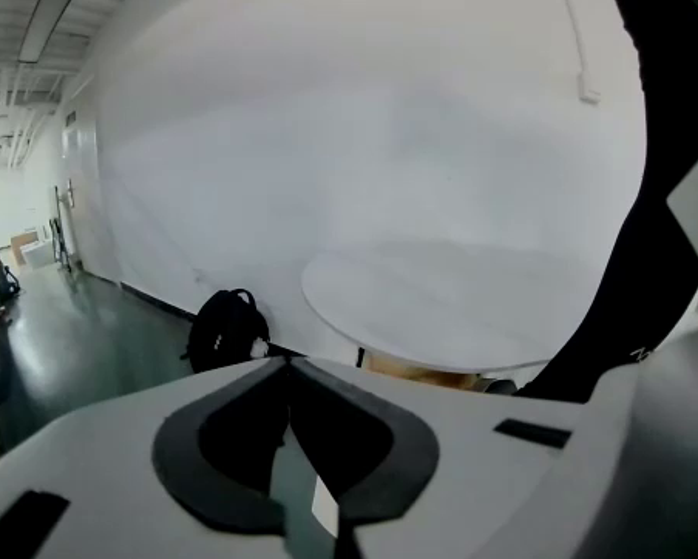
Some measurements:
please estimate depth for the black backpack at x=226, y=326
0.85 m.
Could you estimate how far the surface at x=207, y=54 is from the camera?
0.64 m.
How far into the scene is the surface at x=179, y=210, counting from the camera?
1.03 m.
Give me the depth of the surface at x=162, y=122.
0.82 m.
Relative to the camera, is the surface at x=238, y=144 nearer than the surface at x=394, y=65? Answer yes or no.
No.
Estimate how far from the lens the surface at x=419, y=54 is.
0.56 m.
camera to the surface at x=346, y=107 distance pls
0.69 m.
